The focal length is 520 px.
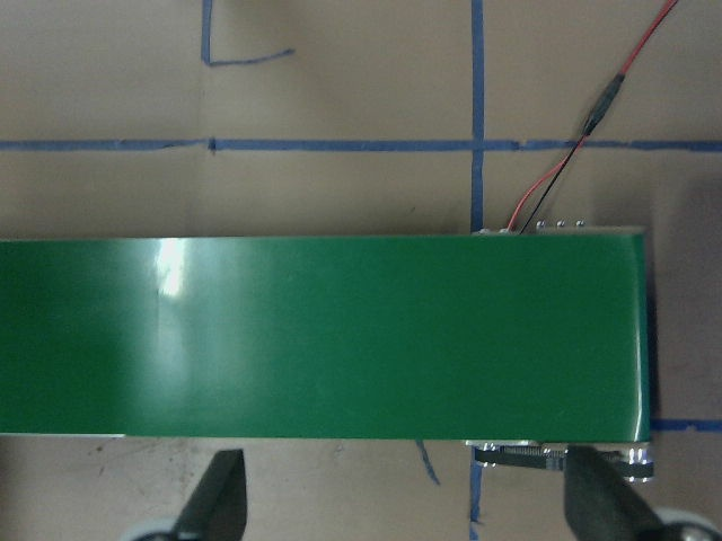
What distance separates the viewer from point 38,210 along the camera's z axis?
473 mm

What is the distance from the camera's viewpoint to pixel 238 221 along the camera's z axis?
0.462m

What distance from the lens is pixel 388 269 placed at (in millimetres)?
386

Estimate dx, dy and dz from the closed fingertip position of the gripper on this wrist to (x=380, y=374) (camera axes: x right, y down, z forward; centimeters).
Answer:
(0.1, 1.9, 22.4)

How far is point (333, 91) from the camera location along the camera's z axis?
462 millimetres

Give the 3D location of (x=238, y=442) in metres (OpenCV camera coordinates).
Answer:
(-0.109, 0.150, 0.459)

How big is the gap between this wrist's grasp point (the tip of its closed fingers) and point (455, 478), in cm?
31.7

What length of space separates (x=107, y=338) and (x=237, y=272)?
0.366ft

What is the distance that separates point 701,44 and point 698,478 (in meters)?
0.368

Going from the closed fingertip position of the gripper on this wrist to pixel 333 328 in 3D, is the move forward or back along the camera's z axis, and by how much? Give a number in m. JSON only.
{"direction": "forward", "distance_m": 0.227}

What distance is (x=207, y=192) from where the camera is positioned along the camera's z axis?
1.525ft

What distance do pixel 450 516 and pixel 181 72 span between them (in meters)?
0.455

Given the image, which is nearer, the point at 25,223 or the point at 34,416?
the point at 34,416

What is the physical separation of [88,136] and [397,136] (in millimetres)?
278

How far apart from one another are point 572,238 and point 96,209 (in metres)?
0.402

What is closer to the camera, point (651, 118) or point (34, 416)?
point (34, 416)

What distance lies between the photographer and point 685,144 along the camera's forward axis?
444 mm

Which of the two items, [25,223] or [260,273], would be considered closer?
[260,273]

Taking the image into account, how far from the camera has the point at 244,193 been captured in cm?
46.3

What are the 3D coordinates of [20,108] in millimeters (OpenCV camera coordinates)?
(-313, -148, 477)

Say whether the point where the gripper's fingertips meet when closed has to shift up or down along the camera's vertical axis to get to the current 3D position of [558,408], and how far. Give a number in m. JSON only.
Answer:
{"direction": "down", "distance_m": 0.041}

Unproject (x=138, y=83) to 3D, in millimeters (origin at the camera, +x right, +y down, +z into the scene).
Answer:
(-203, -168, 472)

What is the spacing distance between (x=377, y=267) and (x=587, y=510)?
26.7 cm

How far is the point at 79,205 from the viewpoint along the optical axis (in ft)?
1.544

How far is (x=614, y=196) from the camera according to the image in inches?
17.55
